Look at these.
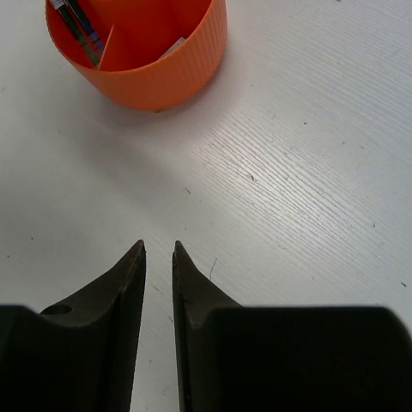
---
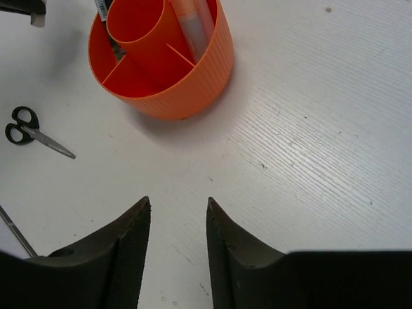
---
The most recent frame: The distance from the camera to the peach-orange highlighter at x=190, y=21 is 252mm.
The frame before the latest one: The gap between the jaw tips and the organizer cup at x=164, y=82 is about 168mm.
